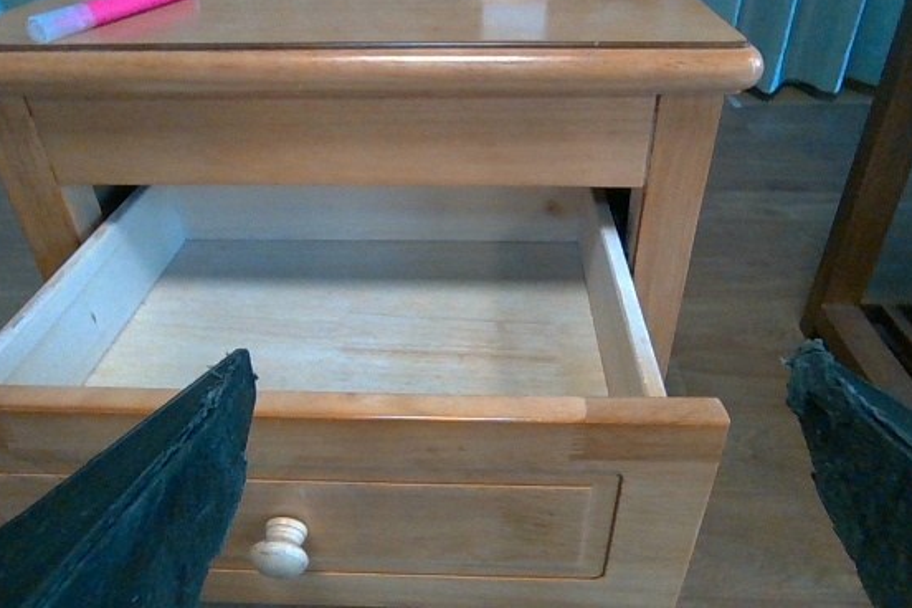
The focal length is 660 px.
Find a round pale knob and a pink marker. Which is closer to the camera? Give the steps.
Round pale knob: pixel (280, 557), depth ~ 27.8 cm
Pink marker: pixel (52, 25), depth ~ 37.1 cm
Compare the depths: 27.8 < 37.1
Closer to the camera: round pale knob
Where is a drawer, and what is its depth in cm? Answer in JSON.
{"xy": [470, 433], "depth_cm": 26.0}
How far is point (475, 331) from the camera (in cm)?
45.8
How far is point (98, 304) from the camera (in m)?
0.430
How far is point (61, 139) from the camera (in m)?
0.404
